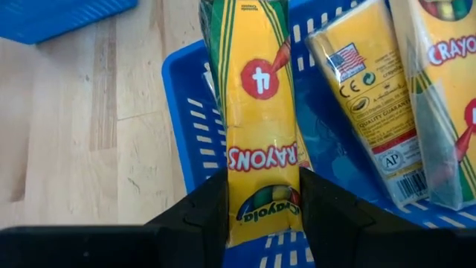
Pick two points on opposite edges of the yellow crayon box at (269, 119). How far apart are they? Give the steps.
True size ≈ 2.7 cm
Endpoints: (224, 123), (295, 118)
Apparent size = √((295 - 224)² + (123 - 118)²) = 71 px
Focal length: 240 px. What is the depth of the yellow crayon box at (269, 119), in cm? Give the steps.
Distance from the camera = focal length · true size / apparent size = 240 · 2.7 / 71 = 9.1 cm
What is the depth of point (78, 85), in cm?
21.3
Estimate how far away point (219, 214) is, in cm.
7.7
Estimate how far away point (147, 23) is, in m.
0.205
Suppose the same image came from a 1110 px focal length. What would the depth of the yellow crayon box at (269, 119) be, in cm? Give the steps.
Distance from the camera = focal length · true size / apparent size = 1110 · 2.7 / 71 = 42.2 cm
